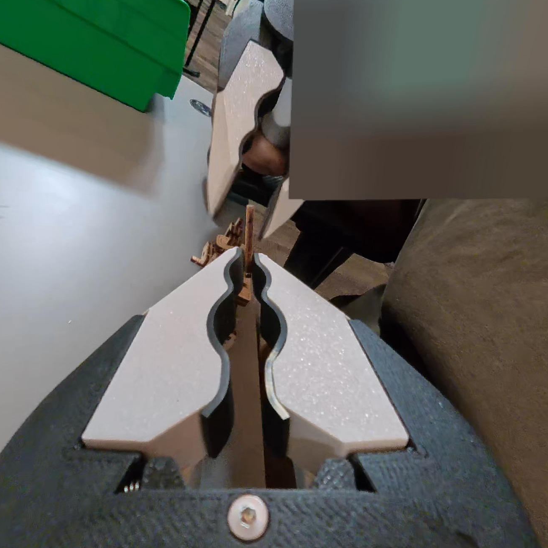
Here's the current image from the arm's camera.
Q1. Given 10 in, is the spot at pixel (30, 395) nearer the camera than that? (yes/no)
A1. Yes

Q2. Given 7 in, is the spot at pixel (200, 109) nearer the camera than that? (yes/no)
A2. No

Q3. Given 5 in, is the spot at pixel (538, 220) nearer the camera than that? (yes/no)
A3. No

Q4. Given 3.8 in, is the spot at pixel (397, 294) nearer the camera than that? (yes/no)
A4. No

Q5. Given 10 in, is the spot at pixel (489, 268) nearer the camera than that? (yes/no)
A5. Yes

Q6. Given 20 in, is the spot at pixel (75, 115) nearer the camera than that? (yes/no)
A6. Yes

